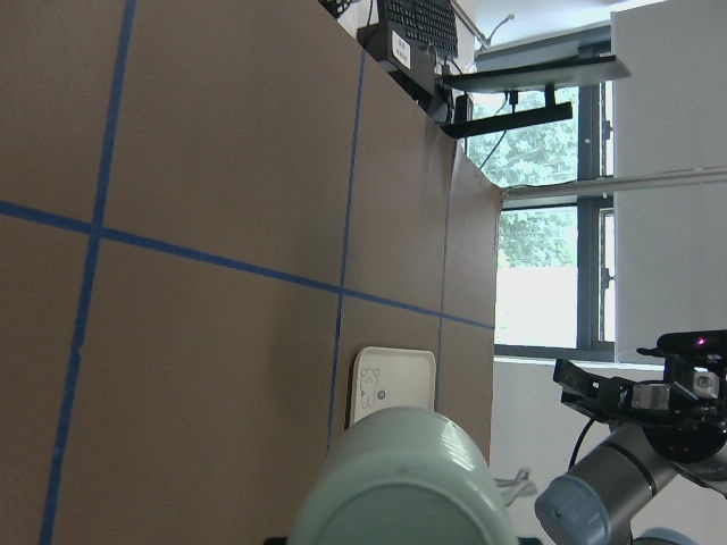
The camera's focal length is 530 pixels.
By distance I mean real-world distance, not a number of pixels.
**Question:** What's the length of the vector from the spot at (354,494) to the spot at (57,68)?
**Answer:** 438 millimeters

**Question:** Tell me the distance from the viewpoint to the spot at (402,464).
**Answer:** 139 millimeters

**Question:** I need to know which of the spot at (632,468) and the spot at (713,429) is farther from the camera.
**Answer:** The spot at (632,468)

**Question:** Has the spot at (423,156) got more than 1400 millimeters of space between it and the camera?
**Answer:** No

